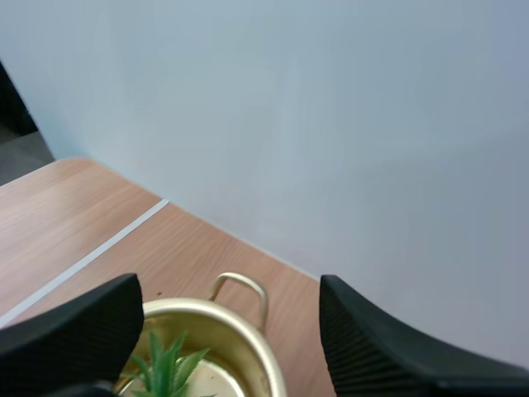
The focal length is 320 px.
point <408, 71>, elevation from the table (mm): 255
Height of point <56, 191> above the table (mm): 0
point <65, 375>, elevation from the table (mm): 236
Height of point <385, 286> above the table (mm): 50
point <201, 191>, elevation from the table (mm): 53
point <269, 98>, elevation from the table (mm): 208
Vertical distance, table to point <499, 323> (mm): 75
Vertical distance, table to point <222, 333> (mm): 53
